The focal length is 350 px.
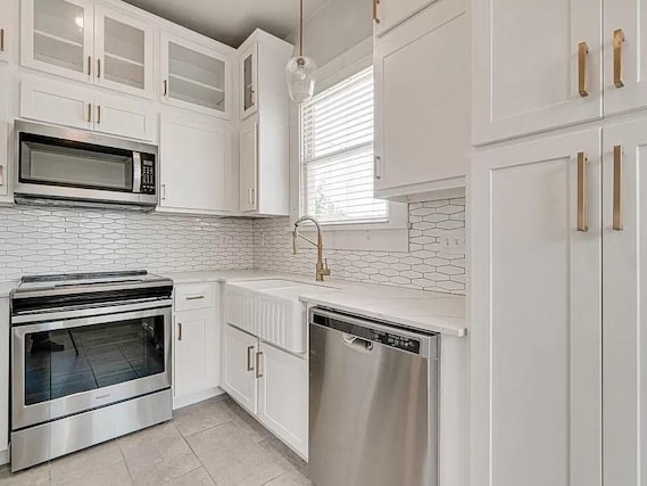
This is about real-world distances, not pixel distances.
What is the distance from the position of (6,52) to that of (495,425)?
3.04m

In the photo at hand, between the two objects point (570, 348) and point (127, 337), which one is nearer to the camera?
point (570, 348)

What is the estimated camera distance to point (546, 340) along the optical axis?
3.19 feet

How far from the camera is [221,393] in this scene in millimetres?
2703

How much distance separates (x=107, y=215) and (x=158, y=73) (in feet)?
3.75

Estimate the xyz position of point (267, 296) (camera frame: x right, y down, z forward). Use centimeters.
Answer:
(-33, 31, 200)

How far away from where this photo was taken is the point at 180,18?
2.75m

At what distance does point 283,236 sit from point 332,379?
1684mm

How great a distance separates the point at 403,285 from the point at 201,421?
164cm

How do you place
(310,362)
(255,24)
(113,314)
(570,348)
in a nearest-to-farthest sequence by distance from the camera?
1. (570,348)
2. (310,362)
3. (113,314)
4. (255,24)

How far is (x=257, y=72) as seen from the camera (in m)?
2.72

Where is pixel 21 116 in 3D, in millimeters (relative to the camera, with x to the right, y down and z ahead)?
(-1819, -758, 2017)

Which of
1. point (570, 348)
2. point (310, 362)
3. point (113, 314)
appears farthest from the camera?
point (113, 314)

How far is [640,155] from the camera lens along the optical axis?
2.70ft

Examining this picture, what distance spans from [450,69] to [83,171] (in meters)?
2.24

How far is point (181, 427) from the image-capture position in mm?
2257

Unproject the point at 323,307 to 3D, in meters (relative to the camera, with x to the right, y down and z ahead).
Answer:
(0.00, 0.31, 1.69)

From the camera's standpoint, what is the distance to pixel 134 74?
244 cm

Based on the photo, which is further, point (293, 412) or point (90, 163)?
point (90, 163)

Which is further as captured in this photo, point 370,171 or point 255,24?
point 255,24

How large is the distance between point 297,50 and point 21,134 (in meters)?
2.08

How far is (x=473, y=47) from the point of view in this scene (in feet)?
3.69

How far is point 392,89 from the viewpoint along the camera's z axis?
5.55ft
